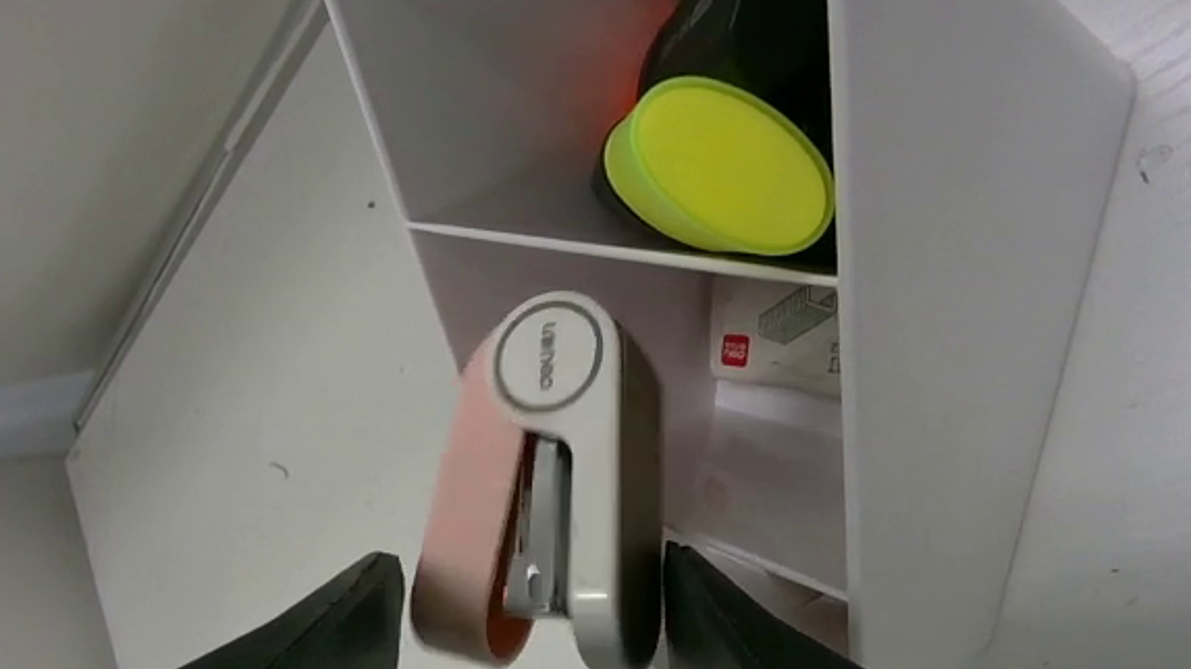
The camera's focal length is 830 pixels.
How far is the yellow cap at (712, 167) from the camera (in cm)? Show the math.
Actual size ≈ 2.7 cm
Opposite edges: (628, 115), (822, 236)
Size in pixels = √((822 − 628)² + (236 − 115)²) = 229 px
Distance from the camera = focal length × actual size / size in pixels = 830 × 2.7 / 229 = 9.8 cm
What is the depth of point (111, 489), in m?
0.760
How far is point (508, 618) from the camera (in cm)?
13.2
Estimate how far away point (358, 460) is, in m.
0.416
